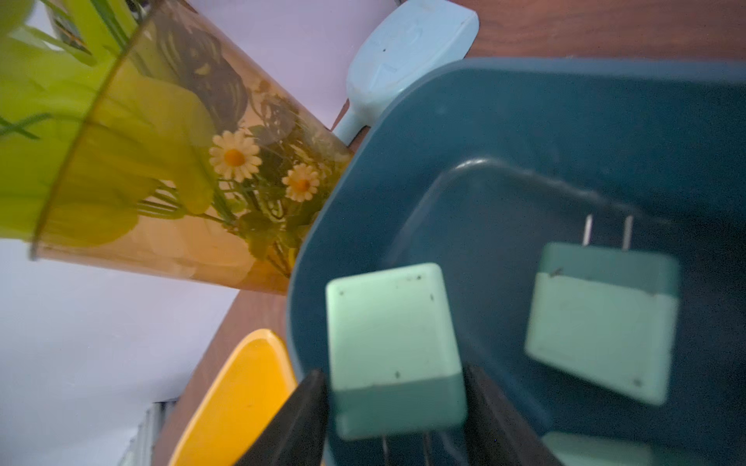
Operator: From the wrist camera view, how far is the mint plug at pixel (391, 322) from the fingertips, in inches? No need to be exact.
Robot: About 1 inch.
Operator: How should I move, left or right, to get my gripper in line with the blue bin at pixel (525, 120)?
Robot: Right.
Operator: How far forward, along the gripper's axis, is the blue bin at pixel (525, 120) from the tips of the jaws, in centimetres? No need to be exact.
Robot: About 8 centimetres.
